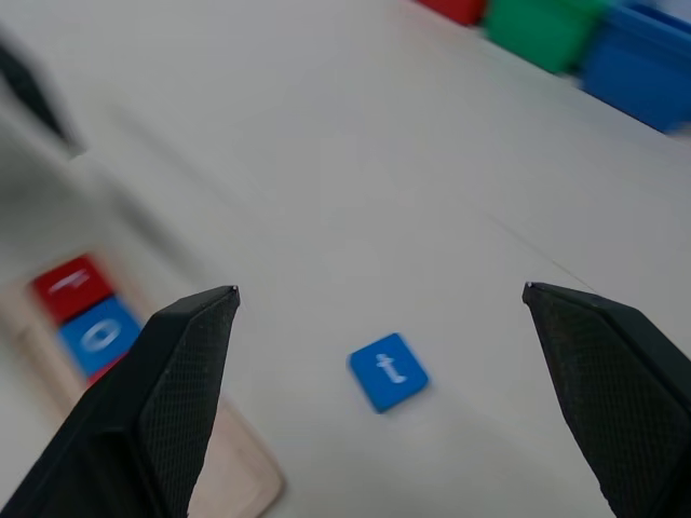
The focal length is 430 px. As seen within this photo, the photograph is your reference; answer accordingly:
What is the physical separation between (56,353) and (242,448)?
0.301ft

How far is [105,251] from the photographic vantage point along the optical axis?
0.236 m

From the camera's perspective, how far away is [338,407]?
20.7 centimetres

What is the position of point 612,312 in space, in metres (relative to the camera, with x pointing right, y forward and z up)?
(0.048, 0.075, -0.010)

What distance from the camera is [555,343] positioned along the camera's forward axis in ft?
0.296

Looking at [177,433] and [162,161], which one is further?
[162,161]

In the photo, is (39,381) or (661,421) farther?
(39,381)

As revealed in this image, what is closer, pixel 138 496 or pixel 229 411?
pixel 138 496

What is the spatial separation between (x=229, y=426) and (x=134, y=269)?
0.340 ft

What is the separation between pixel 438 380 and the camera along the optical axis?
22.0 centimetres

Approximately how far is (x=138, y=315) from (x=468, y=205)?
0.223 meters

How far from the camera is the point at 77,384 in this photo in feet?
0.582

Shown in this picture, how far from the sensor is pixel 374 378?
0.208 metres

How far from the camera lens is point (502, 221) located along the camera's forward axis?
0.300m

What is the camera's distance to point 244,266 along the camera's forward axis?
24.5cm

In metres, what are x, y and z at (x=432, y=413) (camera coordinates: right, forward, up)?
(0.045, 0.209, -0.077)

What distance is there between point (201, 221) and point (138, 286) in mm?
55

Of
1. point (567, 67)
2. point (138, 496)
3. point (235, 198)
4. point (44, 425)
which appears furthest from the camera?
point (567, 67)

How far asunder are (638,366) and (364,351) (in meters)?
0.156

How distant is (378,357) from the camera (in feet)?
0.700

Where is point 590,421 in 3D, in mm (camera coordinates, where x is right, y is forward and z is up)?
(46, 77, -30)

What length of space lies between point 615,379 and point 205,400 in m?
0.071

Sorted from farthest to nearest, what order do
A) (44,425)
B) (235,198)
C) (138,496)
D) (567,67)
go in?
(567,67), (235,198), (44,425), (138,496)
